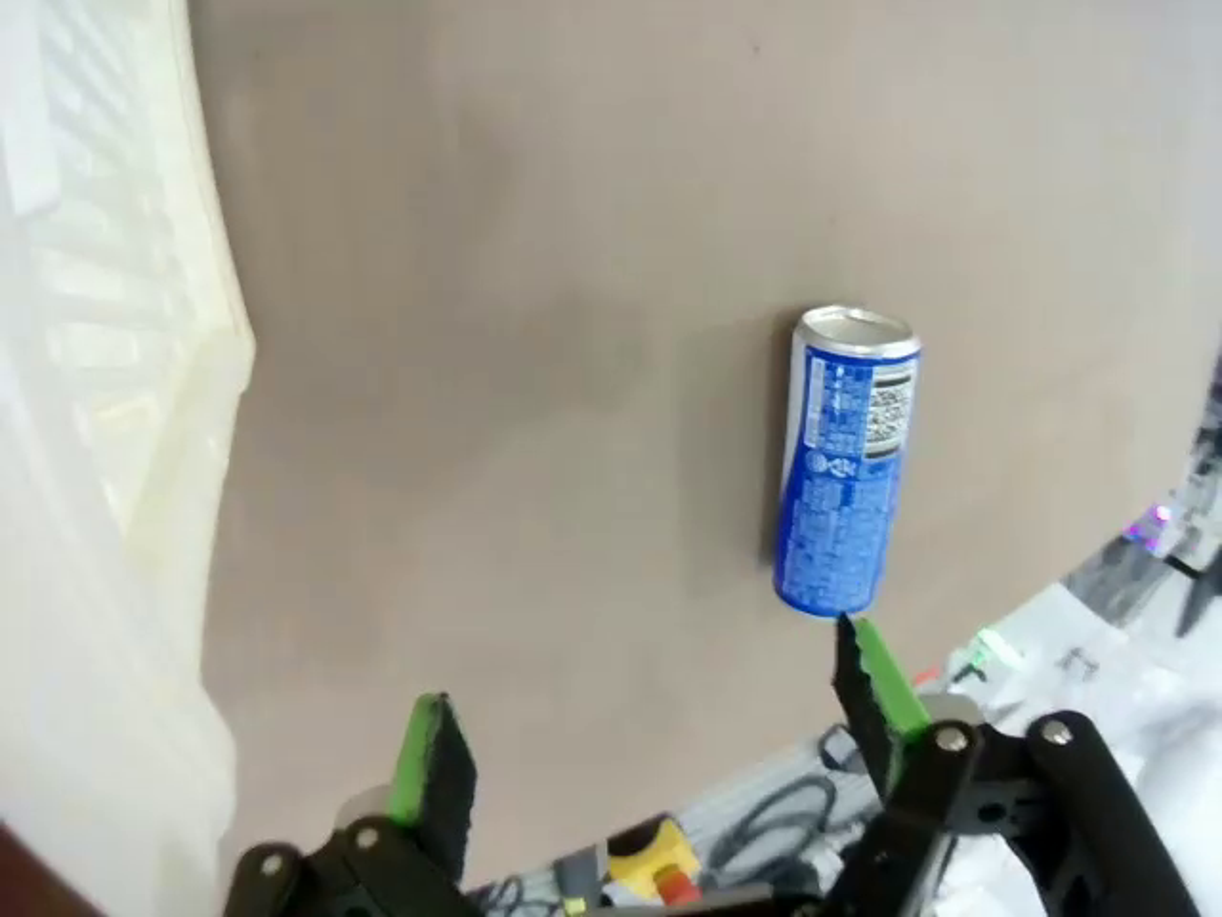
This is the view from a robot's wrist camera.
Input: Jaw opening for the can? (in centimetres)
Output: About 4.9 cm.
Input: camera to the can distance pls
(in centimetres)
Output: About 24.7 cm.
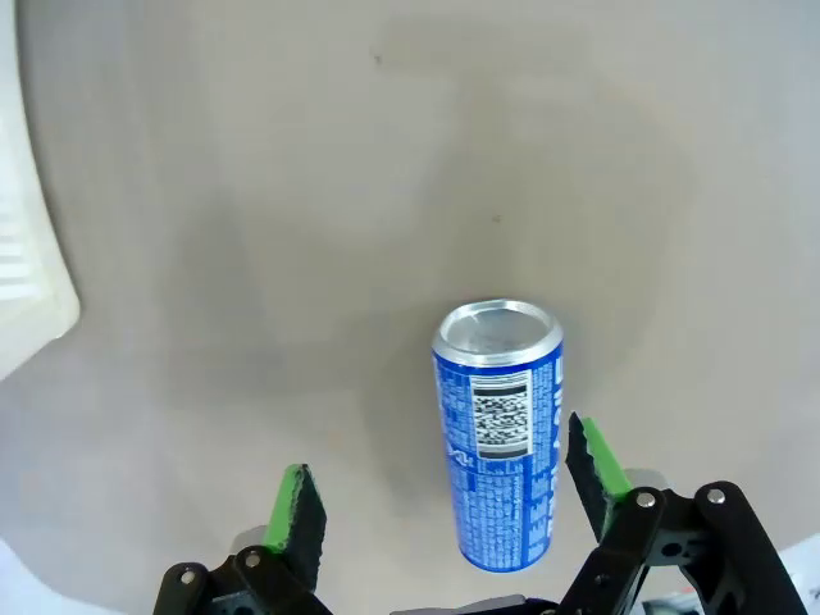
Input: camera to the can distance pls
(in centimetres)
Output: About 17.0 cm.
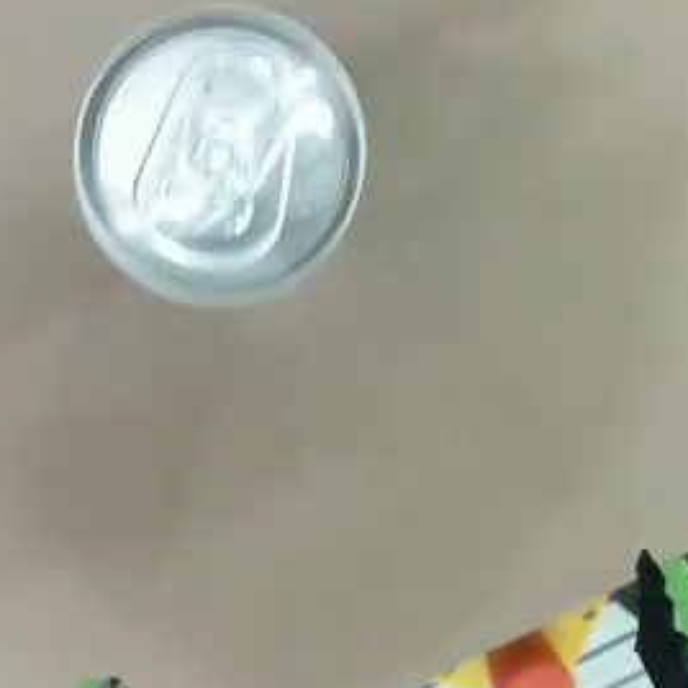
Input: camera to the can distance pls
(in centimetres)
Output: About 15.8 cm.
